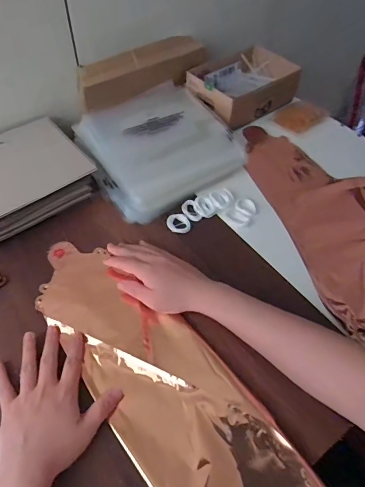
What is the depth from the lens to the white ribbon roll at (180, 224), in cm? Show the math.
Opposite edges: (166, 223), (191, 223)
Actual size parallel to the image plane ≈ 3.7 cm
Size in pixels = 191 − 166 = 25 px
Focal length ≈ 350 px
Distance = focal length × actual size ÷ size in pixels = 350 × 3.7 ÷ 25 = 51.8 cm
